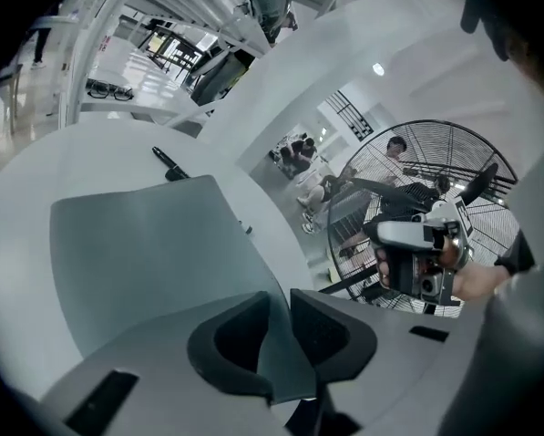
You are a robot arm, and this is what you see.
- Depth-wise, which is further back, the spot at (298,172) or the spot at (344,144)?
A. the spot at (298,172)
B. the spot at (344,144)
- B
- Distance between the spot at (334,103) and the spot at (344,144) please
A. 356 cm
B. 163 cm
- B
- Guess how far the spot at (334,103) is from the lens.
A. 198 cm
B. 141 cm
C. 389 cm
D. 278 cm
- C
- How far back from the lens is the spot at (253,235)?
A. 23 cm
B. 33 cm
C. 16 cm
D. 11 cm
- A
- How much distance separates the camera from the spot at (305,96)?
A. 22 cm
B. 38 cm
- B
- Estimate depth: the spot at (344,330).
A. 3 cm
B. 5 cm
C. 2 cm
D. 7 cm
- B
